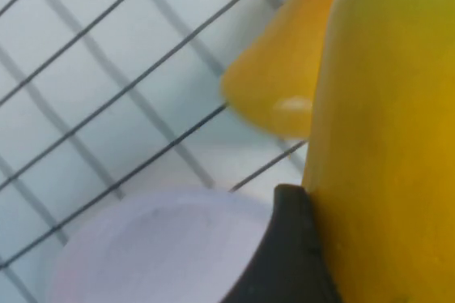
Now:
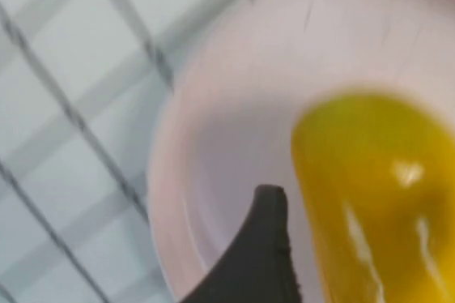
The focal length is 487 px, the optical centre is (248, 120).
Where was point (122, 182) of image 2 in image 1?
out of view
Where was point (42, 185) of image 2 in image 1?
out of view
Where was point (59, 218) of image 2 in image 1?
out of view
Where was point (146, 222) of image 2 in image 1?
out of view
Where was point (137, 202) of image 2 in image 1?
out of view
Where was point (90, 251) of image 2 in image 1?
out of view
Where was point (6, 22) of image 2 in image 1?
out of view
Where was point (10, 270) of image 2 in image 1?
out of view
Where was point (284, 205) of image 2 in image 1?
on the gripper
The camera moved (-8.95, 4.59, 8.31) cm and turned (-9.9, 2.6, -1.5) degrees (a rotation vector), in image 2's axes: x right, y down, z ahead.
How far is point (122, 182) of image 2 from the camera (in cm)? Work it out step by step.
Match in image 1: out of view, so can't triangulate
Depth by eye ≈ 23.9 cm
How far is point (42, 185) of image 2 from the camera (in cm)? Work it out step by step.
Match in image 1: out of view, so can't triangulate
Depth by eye ≈ 24.8 cm
